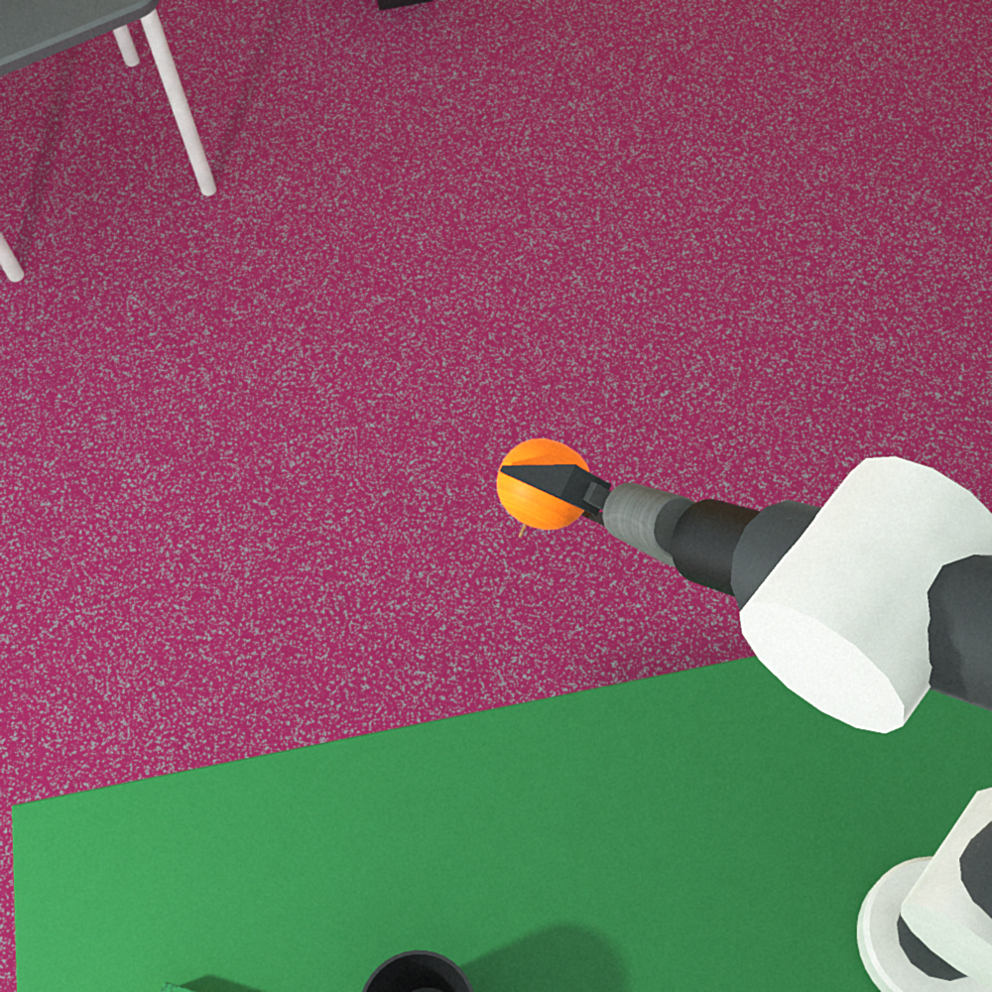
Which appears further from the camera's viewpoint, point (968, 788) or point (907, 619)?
point (968, 788)

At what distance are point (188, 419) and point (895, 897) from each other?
154.3 cm

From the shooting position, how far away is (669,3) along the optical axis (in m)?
2.722

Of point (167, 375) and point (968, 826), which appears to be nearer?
point (968, 826)

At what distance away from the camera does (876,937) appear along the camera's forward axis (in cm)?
109.3

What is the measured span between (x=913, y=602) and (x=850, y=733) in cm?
59.8

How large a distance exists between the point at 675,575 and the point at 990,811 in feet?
3.960

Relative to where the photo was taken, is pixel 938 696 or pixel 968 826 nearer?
pixel 968 826

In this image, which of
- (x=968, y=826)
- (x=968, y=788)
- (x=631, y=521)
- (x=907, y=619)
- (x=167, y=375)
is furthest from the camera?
(x=167, y=375)

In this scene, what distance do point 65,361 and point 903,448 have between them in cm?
142.3

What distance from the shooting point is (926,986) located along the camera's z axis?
42.28 inches

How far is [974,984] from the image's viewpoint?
107.3 cm

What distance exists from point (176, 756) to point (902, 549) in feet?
5.214

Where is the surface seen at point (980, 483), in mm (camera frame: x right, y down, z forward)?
(774, -20, 2197)

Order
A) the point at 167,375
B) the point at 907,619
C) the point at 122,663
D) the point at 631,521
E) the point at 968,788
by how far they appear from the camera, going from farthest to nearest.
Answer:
1. the point at 167,375
2. the point at 122,663
3. the point at 968,788
4. the point at 631,521
5. the point at 907,619

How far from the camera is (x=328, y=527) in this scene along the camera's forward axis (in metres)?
2.213

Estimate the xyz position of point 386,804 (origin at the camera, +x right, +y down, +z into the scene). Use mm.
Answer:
(-95, 268, 1196)

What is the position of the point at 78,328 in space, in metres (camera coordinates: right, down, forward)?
(-0.733, -0.294, 2.418)

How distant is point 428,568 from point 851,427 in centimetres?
73.2

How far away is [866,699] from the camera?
2.176ft

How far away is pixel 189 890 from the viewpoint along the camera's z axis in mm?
1169

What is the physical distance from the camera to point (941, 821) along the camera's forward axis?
1.167 m

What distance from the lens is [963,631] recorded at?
0.636 meters
